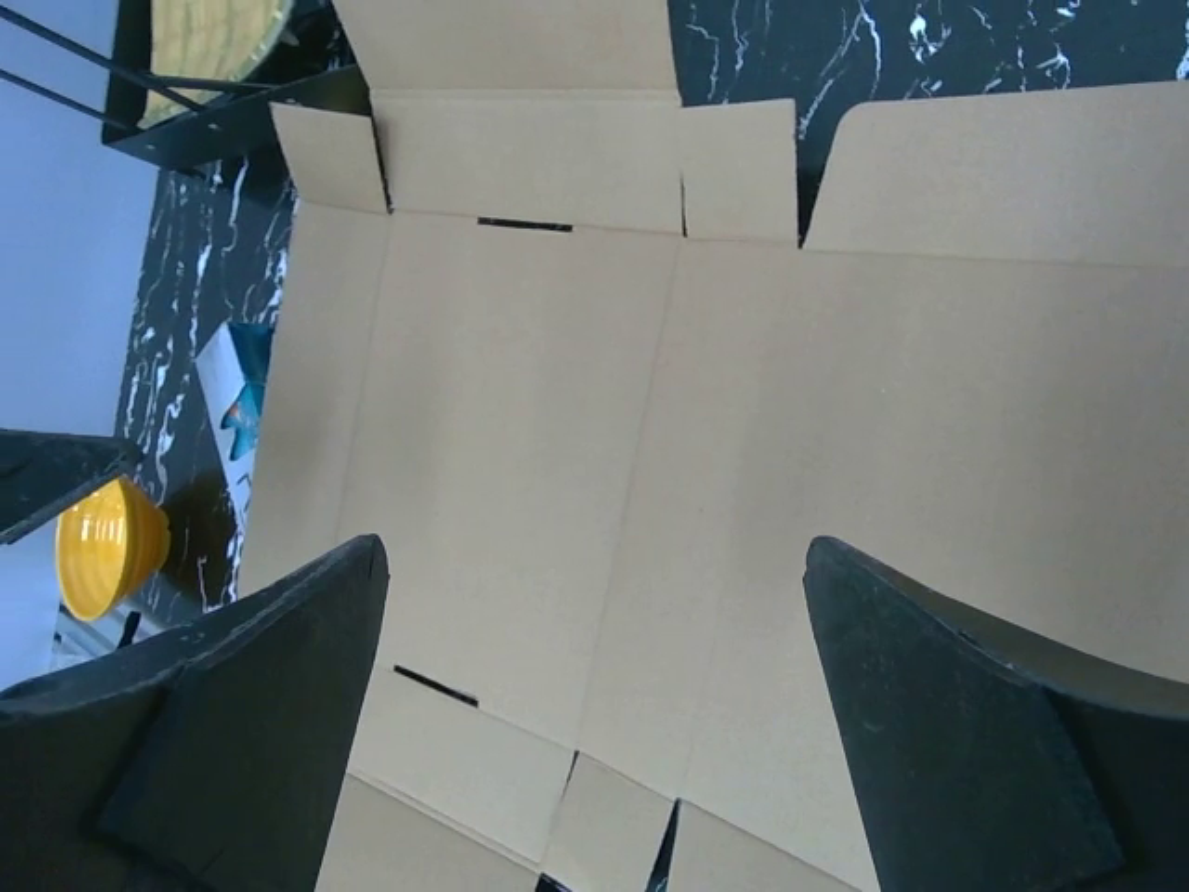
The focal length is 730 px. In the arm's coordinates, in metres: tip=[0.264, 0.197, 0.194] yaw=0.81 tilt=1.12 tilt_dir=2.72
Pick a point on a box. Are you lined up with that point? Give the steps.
Box: at (576, 376)
Where the gripper would land if it went straight down: (851, 550)
Gap right in the picture ≈ -0.134 m
Gap up in the picture ≈ 0.091 m
Picture right, in the arm's axes = (cos(yaw), sin(yaw)) = (cos(0.81), sin(0.81)) = (0.689, 0.724)
Picture up, in the arm's axes = (-sin(yaw), cos(yaw)) = (-0.724, 0.689)
Move = gap right * picture right + gap up * picture up = -0.134 * (0.689, 0.724) + 0.091 * (-0.724, 0.689) = (-0.158, -0.034) m
Goal = tip + move = (0.264, 0.197) + (-0.158, -0.034) = (0.106, 0.163) m
Distance to move = sqrt((-0.158)^2 + (-0.034)^2) = 0.162 m
Lined up (within 0.02 m)? 0.162 >= 0.02, so no
